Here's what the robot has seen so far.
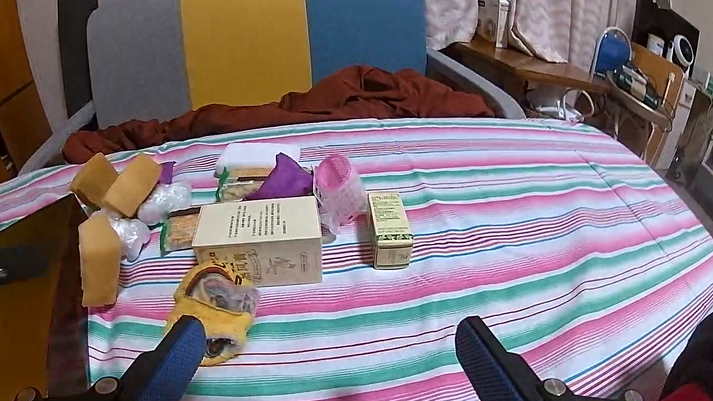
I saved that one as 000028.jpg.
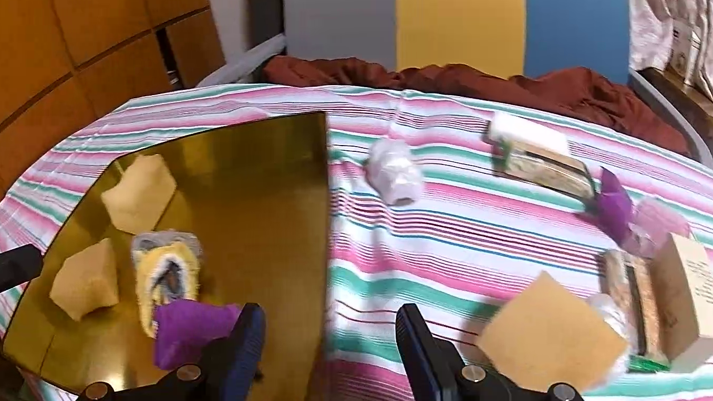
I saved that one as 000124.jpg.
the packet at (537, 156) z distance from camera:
0.266 metres
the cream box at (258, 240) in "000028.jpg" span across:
0.096 metres
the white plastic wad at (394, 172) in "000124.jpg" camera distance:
0.263 metres
